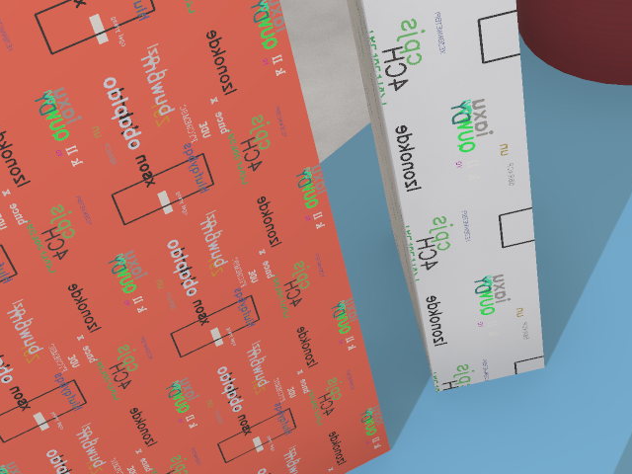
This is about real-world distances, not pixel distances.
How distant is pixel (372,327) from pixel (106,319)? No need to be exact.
I'd say 6 inches.
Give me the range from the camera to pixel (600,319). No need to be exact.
Maybe 17 inches.
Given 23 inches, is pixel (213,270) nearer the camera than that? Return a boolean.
True
